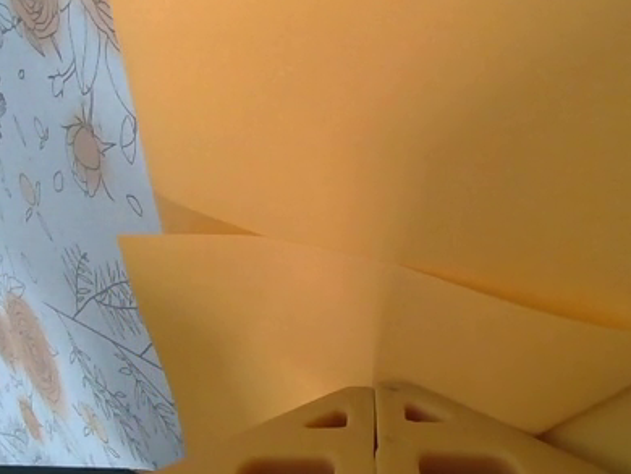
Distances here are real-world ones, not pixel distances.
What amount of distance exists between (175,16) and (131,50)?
0.058ft

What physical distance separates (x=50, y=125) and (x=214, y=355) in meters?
0.076

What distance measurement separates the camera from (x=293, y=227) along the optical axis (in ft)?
0.311

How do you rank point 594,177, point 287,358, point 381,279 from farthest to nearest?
1. point 287,358
2. point 381,279
3. point 594,177

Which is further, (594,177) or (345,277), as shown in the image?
(345,277)

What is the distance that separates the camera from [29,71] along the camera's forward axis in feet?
0.509

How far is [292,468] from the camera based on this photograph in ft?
0.247

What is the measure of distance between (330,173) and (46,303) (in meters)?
0.152

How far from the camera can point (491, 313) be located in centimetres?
7.2

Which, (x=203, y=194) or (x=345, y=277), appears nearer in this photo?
(x=345, y=277)

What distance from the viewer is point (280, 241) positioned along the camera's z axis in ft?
0.321

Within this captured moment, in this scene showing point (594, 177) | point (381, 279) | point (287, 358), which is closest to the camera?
point (594, 177)

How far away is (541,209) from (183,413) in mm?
95

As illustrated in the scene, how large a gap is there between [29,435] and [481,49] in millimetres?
286

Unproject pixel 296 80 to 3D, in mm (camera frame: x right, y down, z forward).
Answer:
(-2, -21, 84)

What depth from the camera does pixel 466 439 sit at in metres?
0.075

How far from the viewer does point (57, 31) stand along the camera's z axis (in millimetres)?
137

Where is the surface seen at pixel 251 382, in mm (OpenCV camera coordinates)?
(-11, 25, 116)

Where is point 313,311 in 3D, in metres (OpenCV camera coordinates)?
(0.000, 0.011, 0.097)

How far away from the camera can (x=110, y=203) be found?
0.145 m

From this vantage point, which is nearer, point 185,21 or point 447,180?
point 447,180

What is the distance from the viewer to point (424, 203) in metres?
0.075

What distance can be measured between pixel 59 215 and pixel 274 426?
0.114 meters
